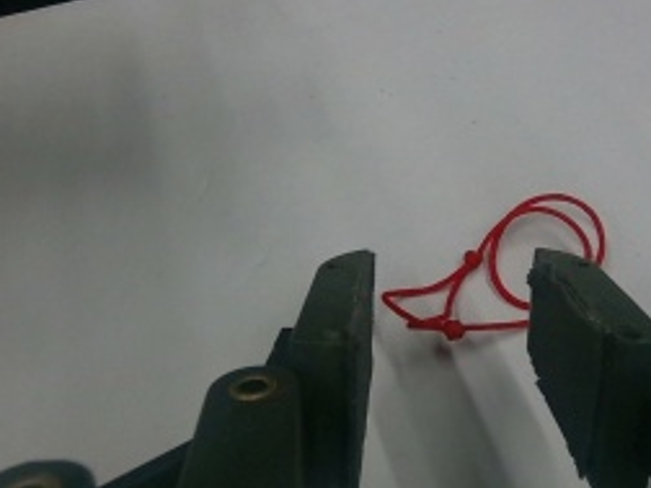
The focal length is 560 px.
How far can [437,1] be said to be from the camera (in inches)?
7.59

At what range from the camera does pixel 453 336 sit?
0.383ft

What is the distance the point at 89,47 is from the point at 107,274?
10.1cm

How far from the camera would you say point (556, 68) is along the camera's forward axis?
164 mm

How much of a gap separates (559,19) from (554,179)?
0.069m

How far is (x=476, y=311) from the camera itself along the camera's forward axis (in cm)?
12.5

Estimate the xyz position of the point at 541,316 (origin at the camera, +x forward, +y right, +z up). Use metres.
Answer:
(0.082, 0.033, -0.011)

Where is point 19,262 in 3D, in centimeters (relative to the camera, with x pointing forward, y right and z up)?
(15.9, -7.9, -0.5)

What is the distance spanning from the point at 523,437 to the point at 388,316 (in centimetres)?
3.9

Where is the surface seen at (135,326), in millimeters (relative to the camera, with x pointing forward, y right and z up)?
(140, -44, -20)

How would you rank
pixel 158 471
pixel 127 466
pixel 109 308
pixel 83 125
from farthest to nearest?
pixel 83 125 → pixel 109 308 → pixel 127 466 → pixel 158 471

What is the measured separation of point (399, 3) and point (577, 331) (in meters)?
0.158

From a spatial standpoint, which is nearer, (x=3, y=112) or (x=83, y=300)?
(x=83, y=300)

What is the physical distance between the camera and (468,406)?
0.370 ft

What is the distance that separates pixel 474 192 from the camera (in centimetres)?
14.4

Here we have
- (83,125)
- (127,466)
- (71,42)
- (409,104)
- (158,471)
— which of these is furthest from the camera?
(71,42)

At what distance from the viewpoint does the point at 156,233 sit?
156mm

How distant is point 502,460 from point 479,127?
92 millimetres

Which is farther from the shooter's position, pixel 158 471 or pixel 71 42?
pixel 71 42

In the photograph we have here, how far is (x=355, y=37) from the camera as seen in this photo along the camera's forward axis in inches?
7.42

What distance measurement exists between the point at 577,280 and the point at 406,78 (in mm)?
112

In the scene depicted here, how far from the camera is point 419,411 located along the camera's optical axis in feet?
0.375

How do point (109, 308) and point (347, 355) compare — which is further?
point (109, 308)
